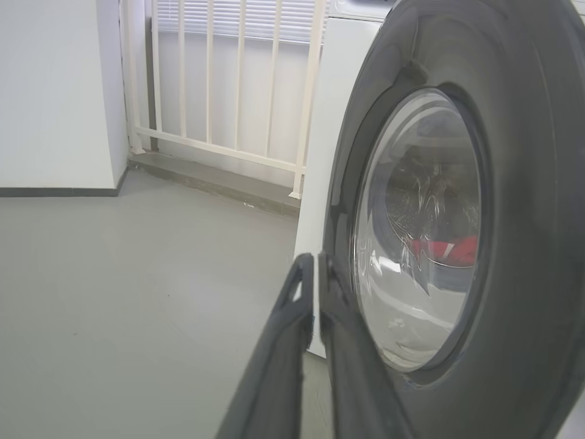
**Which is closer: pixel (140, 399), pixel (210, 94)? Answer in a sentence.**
Pretty sure it's pixel (140, 399).

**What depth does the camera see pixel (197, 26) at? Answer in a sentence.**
That's 1.44 m.

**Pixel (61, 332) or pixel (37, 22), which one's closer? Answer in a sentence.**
Pixel (61, 332) is the nearer one.

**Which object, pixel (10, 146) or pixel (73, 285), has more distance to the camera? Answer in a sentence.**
Pixel (10, 146), it's more distant.

